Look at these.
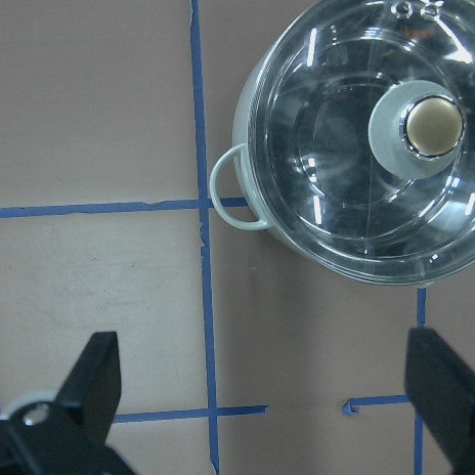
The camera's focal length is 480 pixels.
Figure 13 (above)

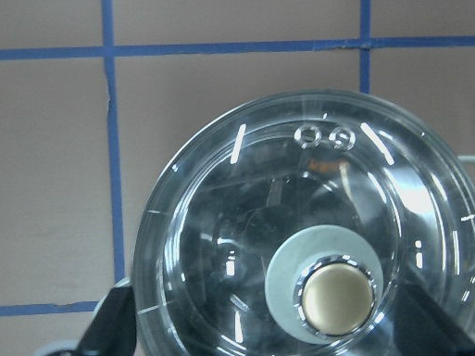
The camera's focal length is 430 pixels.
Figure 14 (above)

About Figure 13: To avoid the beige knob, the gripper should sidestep left.
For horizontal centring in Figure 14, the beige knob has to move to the left.
